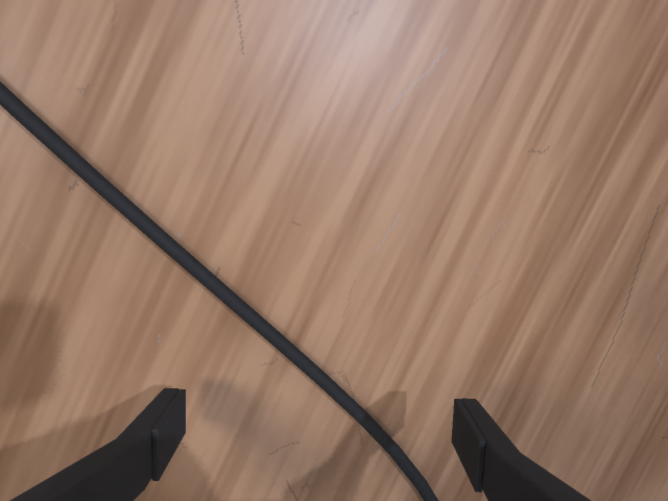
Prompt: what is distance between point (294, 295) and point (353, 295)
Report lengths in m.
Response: 0.019

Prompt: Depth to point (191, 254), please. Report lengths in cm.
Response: 15.8

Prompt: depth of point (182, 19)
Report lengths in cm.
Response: 14.7

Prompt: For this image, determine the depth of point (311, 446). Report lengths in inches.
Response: 7.0

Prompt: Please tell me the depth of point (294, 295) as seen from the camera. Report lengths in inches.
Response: 6.6

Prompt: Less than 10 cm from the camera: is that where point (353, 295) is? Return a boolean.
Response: false

